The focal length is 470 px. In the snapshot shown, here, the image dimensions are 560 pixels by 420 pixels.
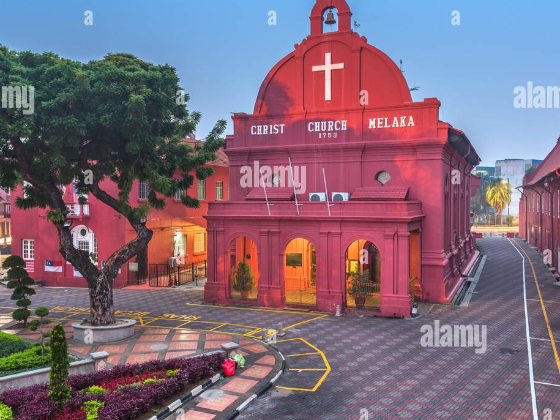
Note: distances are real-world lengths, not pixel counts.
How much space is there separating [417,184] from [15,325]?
74.5 feet

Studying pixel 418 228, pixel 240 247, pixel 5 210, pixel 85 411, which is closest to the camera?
pixel 85 411

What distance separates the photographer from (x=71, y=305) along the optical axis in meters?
27.8

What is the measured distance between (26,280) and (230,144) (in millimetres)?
15097

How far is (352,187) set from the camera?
29.2 meters

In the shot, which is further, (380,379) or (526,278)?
(526,278)

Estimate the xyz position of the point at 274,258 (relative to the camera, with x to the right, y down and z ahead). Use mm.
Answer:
(-324, 2815, 27211)

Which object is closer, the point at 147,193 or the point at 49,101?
the point at 49,101

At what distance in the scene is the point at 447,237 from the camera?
30670mm

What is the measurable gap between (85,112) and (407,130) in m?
17.8

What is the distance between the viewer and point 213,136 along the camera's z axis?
2404cm

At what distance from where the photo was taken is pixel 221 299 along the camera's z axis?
27.8 metres

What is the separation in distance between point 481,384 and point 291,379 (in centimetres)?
596

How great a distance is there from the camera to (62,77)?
64.0 ft

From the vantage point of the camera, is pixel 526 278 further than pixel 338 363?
Yes

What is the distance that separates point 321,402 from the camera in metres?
13.5

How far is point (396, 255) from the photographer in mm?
24413

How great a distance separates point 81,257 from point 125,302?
7903 millimetres

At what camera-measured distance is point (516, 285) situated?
32231mm

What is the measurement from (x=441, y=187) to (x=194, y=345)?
16.7 metres

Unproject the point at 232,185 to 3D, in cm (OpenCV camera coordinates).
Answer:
(-322, -166, 3194)

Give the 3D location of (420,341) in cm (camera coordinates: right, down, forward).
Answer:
(586, 549, 1967)

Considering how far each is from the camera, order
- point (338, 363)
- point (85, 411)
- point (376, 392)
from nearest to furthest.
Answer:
1. point (85, 411)
2. point (376, 392)
3. point (338, 363)
